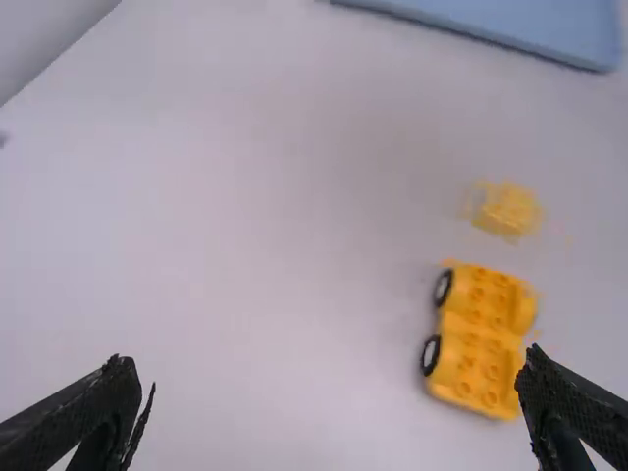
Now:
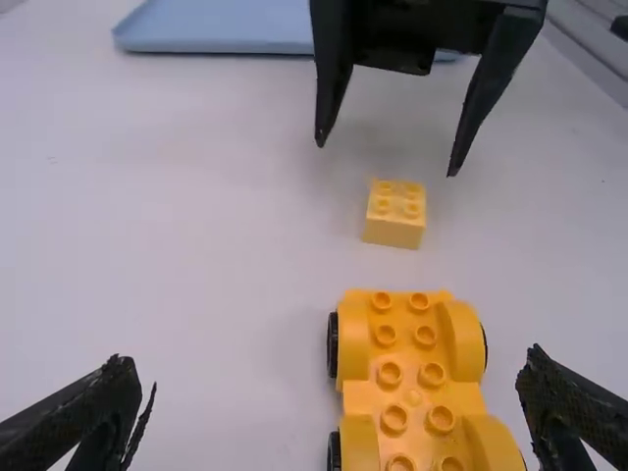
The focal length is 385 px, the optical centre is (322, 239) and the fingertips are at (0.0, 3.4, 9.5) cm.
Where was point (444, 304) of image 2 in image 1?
[516, 286]
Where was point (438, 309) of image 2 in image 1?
[513, 288]
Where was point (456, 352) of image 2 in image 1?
[517, 316]
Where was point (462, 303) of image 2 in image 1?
[529, 290]
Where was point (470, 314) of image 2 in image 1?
[532, 298]
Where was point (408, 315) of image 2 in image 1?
[494, 286]
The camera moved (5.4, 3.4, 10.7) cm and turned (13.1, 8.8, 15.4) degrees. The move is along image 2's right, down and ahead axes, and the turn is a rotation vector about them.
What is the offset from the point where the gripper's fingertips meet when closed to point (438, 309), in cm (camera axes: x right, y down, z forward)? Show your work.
Same point in image 1: (513, 288)
Lens distortion: small
With the camera's turn undone = (513, 288) rotated by (-13.1, -8.8, -15.4) degrees = (468, 330)
Disparity in x = 468 − 438 = 30 px
Pixels from centre = 468 − 322 = 146 px
Depth = (focal length × move right − pixels from centre × move ahead) ÷ disparity = (385 × 5.4 − 146 × 10.7) ÷ 30 = (2079 − 1562.2) ÷ 30 = 516.8 ÷ 30 = 17.2 cm
Right of the camera = (x − centre x) × depth ÷ focal length = (438 − 322) × 17.2 ÷ 385 = 5.2 cm
Down from the camera = (y − centre y) × depth ÷ focal length = (309 − 239) × 17.2 ÷ 385 = 3.1 cm
Offset = (right, down, depth) − fingertips = (5.2, 3.1, 17.2) − (0.0, 3.4, 9.5) = (5.2, -0.3, 7.7) cm
Is that point where the fingertips would close? no
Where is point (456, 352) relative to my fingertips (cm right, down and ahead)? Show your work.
Same point in image 1: (517, 316)
Lens distortion: small, but the shift is too small to rely on once the turn is undone
Depth ≈ 14.4 cm
Right of the camera = (x − centre x) × depth ÷ focal length = (456 − 322) × 14.4 ÷ 385 = 5.0 cm
Down from the camera = (y − centre y) × depth ÷ focal length = (352 − 239) × 14.4 ÷ 385 = 4.2 cm
Offset = (right, down, depth) − fingertips = (5.0, 4.2, 14.4) − (0.0, 3.4, 9.5) = (5.0, 0.8, 4.9) cm
Is that point where the fingertips would close? no
